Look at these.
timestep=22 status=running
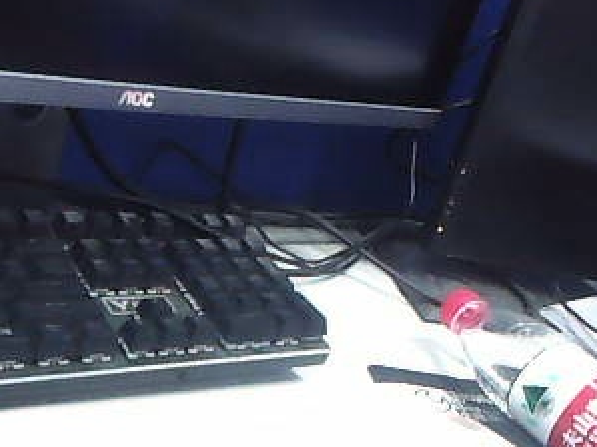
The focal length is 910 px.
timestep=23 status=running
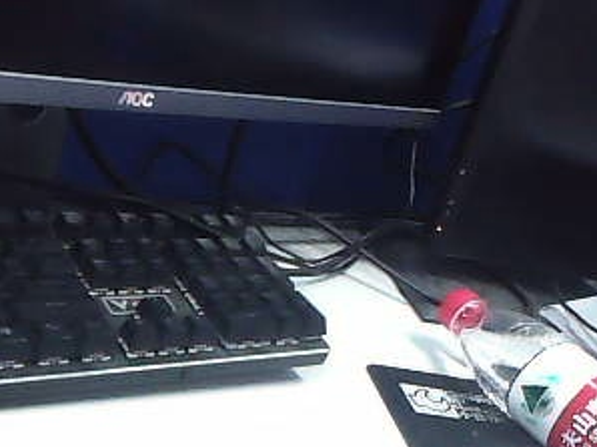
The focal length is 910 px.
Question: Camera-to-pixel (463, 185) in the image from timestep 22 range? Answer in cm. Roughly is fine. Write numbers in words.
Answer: seventy-three centimetres

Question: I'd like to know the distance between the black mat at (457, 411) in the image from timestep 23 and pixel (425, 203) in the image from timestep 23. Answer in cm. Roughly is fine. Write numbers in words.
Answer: twenty-five centimetres

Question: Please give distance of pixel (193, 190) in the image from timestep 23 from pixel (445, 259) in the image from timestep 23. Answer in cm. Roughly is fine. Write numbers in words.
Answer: twenty-three centimetres

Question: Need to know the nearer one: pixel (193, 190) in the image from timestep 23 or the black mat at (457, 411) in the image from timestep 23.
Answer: the black mat at (457, 411) in the image from timestep 23

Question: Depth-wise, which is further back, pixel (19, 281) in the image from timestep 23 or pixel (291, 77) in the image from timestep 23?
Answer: pixel (291, 77) in the image from timestep 23

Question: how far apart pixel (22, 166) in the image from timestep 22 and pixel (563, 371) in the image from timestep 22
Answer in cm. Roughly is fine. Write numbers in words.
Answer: thirty-six centimetres

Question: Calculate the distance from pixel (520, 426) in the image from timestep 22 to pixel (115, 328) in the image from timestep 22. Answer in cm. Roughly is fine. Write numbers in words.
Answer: twenty-eight centimetres

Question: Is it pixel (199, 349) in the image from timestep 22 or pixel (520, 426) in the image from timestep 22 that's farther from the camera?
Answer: pixel (520, 426) in the image from timestep 22

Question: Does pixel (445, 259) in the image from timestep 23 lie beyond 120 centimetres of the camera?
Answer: no

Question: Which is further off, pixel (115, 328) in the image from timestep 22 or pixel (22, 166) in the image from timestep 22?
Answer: pixel (22, 166) in the image from timestep 22

